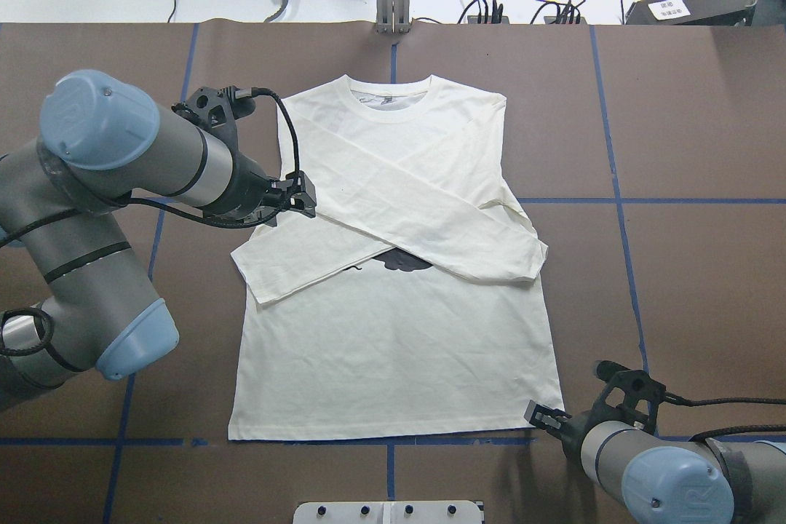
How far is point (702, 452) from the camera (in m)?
0.46
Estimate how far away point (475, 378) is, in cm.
78.9
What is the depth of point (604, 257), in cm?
86.2
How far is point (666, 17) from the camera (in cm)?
108.1
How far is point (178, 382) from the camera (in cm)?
78.7
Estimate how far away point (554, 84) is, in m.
0.99
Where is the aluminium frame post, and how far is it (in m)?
(393, 17), 0.991 m
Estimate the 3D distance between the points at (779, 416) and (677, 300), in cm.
22.2
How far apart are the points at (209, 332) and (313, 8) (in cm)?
81.2
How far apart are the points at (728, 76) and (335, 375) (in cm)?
94.4
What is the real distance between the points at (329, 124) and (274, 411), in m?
0.52
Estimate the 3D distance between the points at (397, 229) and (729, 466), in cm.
56.6
